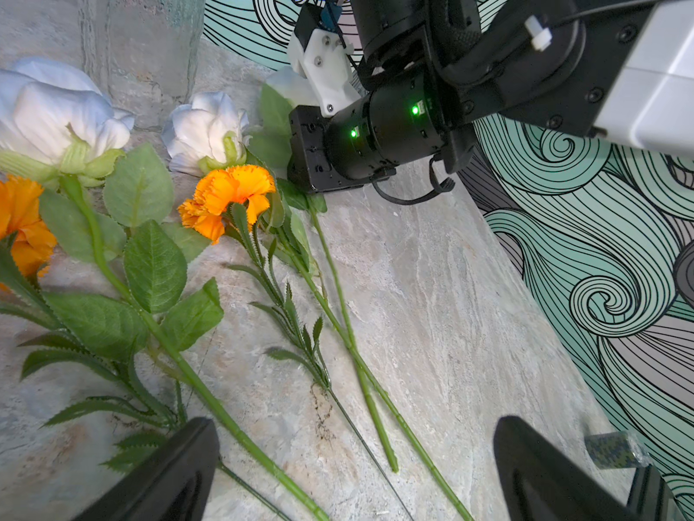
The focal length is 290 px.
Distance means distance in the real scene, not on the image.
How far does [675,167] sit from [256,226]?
692 mm

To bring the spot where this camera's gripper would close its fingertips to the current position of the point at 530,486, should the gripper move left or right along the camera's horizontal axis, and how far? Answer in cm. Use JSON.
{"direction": "right", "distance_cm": 4.8}

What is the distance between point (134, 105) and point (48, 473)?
0.829 ft

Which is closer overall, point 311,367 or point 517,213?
point 311,367

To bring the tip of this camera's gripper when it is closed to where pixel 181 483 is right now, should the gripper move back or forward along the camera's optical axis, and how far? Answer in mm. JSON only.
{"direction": "back", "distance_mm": 19}

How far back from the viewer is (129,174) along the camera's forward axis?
0.216 meters

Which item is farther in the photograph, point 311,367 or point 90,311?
point 311,367

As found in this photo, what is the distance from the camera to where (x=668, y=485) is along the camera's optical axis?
0.490 meters

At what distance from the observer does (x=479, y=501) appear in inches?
10.50

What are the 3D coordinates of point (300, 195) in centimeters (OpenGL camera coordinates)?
(-5.2, 6.8, -33.1)

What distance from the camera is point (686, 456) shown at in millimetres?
474

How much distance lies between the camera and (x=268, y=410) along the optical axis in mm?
211

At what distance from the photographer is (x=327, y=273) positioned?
1.031 feet

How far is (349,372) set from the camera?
265 mm

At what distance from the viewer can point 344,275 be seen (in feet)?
1.071

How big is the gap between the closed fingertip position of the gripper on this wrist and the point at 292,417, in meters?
0.143

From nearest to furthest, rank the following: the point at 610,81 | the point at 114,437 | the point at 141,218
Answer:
1. the point at 610,81
2. the point at 114,437
3. the point at 141,218

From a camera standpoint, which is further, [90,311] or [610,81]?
[90,311]

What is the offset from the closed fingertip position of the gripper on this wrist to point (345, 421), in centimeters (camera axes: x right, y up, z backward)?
(-0.4, -7.2, -14.4)

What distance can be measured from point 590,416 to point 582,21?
1.854ft

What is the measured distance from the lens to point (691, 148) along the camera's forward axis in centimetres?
13.0

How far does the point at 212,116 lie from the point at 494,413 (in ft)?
1.365

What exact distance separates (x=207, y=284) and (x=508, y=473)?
19.7 cm

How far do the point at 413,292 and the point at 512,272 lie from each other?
34.7 centimetres

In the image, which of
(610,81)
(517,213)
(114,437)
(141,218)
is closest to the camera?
(610,81)

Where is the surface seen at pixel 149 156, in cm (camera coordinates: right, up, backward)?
(-14.9, 7.3, -22.6)

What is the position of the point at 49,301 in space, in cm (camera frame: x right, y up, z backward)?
(-15.5, -2.0, -15.7)
